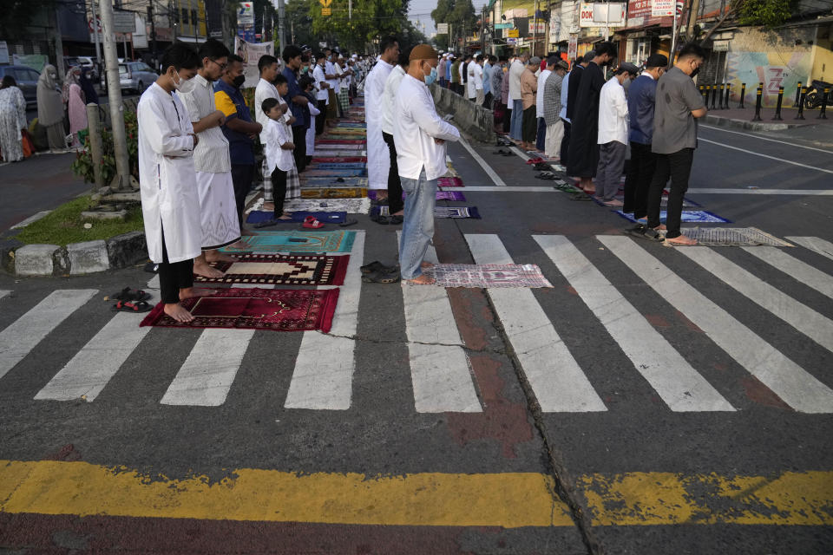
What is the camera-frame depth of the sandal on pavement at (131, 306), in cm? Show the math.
Opposite edges: (113, 305), (153, 307)
Real size across the line of sight ≈ 30.7 cm
Size in the image = √((153 − 113)² + (307 − 305)²) = 40 px
Focal length ≈ 710 px
Depth = focal length × real size / size in the image = 710 × 30.7 / 40 = 544.9 cm
